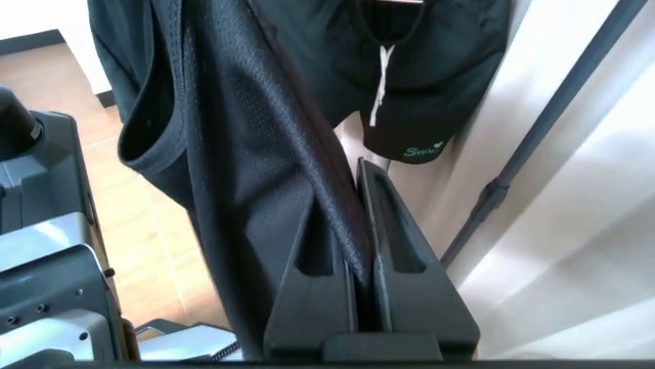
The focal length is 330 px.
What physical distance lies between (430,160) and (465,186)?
0.112 m

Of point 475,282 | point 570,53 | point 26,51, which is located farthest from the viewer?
point 26,51

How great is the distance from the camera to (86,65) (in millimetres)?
1560

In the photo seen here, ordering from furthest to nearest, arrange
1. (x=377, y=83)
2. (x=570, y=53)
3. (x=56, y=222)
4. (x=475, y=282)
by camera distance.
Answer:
1. (x=475, y=282)
2. (x=377, y=83)
3. (x=570, y=53)
4. (x=56, y=222)

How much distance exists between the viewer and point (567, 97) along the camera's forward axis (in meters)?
0.372

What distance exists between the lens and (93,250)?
14.81 inches

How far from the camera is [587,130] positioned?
51.3 cm

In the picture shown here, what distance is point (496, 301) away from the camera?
3.095ft

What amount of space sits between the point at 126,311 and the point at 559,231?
126.1 cm

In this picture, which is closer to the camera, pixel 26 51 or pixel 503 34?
pixel 503 34

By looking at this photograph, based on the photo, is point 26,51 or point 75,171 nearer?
point 75,171

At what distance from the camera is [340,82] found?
671 millimetres

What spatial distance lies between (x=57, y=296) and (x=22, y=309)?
33mm

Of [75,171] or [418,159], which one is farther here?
[418,159]

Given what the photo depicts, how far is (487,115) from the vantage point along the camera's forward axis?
2.213 ft

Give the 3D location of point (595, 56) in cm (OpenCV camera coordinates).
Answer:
(27.4, -13.2, 33.4)

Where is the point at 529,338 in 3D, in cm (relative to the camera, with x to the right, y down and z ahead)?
(50.3, 37.7, 81.4)

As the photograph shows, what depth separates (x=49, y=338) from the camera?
315 mm

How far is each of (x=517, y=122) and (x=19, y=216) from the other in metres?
0.796

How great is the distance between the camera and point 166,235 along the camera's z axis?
1.262 m

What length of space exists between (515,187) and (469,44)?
0.309 meters

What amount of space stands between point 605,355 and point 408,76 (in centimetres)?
70.5

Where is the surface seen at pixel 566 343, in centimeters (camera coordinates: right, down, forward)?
(54.2, 35.5, 74.1)
